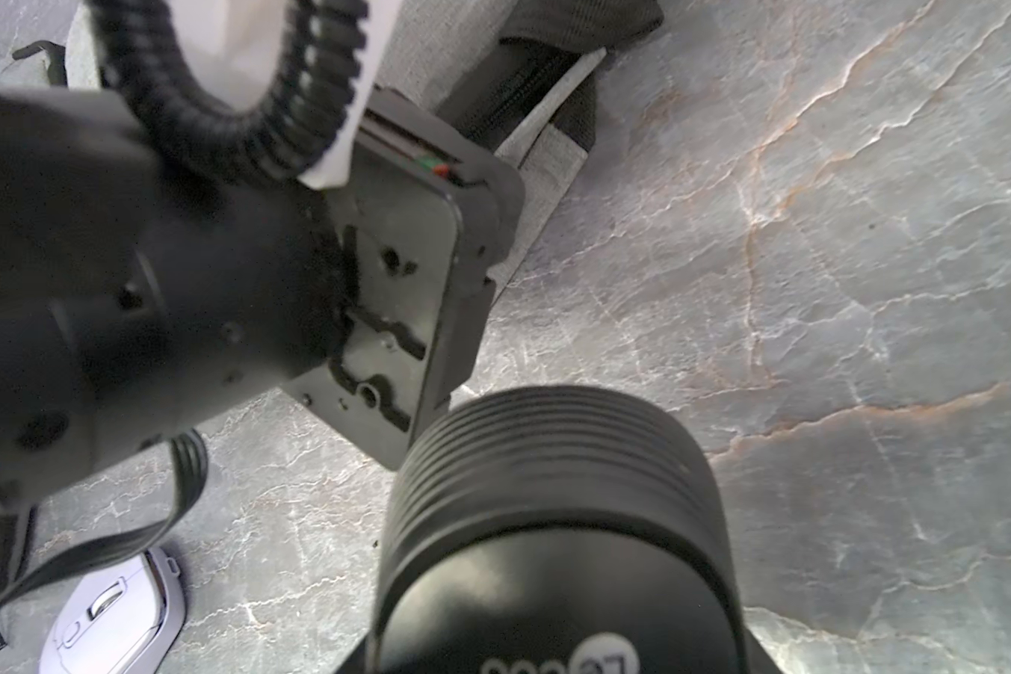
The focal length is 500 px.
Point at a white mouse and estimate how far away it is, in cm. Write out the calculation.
Pixel: (122, 616)
Endpoints: (64, 608), (159, 663)
Size in the image = √((159 − 64)² + (663 − 608)²) = 110 px
Actual size ≈ 5.7 cm
Distance = focal length × actual size / size in the image = 500 × 5.7 / 110 = 25.9 cm
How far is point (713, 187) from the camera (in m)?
0.170
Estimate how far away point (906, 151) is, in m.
0.147
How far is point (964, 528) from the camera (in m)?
0.132
